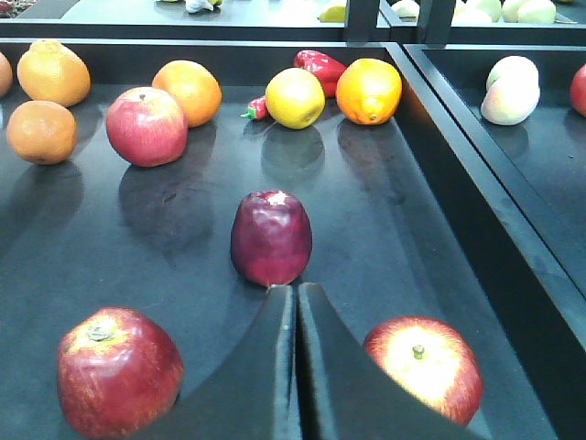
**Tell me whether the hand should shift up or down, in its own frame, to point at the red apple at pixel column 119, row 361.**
Down

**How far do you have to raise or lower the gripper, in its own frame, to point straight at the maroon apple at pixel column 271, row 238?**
3.5 in down

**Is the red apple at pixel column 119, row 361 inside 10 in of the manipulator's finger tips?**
Yes

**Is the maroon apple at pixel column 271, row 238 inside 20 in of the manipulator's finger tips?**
Yes

